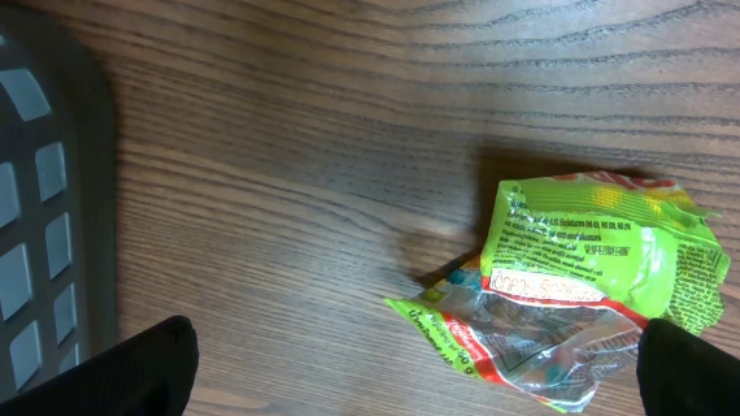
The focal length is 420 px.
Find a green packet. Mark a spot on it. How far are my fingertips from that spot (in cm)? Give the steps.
Where the fingertips would meet: at (407, 341), depth ≈ 9.5 cm
Green packet: at (601, 260), depth ≈ 16.2 cm
Forward = object depth − fingertip depth = 16.2 − 9.5 = 6.7 cm
Right of the fingertips ≈ 7.4 cm
Down from the fingertips ≈ -0.7 cm
Total distance = √(forward² + right² + down²) = √(6.7² + 7.4² + (-0.7)²) = 10.0 cm
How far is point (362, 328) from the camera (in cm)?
25.1
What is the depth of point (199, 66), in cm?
19.5
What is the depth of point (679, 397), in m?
0.076
